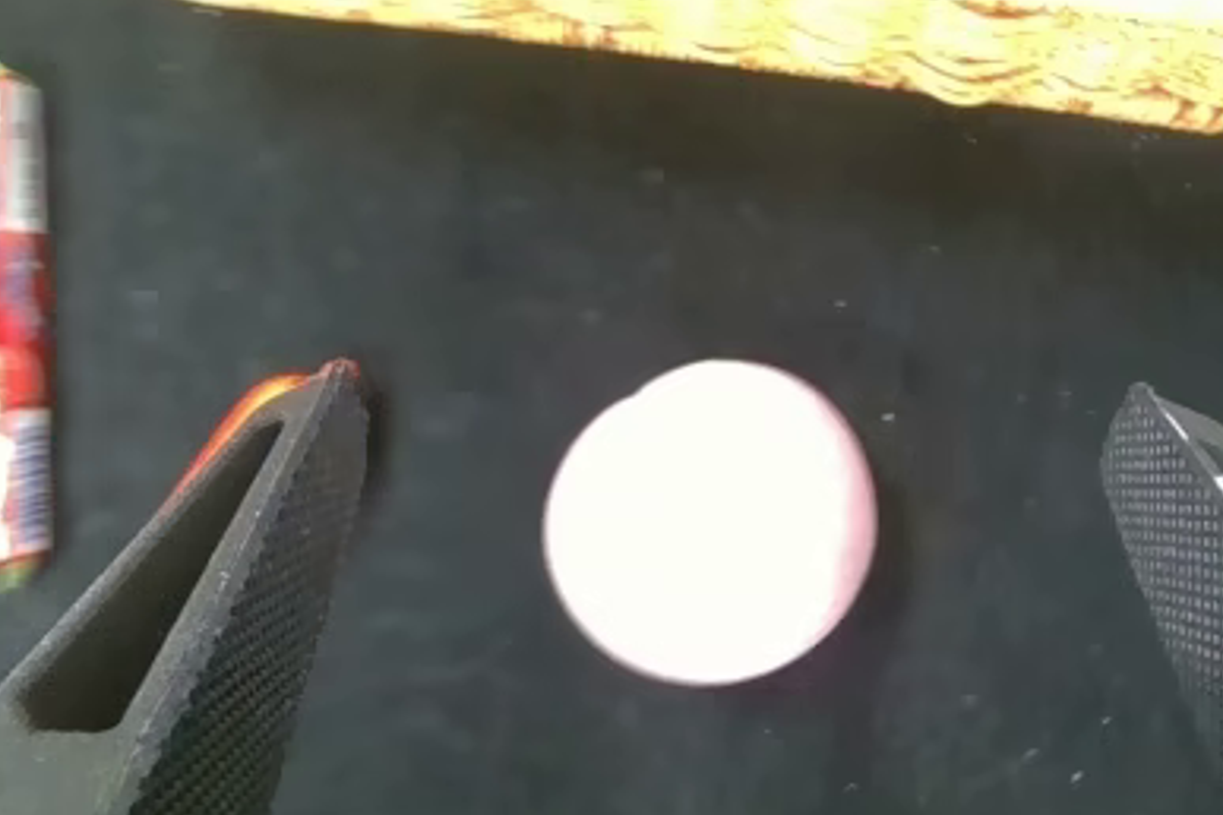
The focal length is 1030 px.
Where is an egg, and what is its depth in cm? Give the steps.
Position in the image: (712, 519)
Edges: (572, 621), (853, 434)
Size in the image = sqrt((853 - 572)**2 + (621 - 434)**2) = 338 px
Actual size ~ 7.1 cm
Depth = focal length * actual size / size in the image = 1030 * 7.1 / 338 = 21.6 cm
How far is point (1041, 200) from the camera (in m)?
0.230
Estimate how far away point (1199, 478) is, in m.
0.106
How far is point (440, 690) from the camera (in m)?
0.263
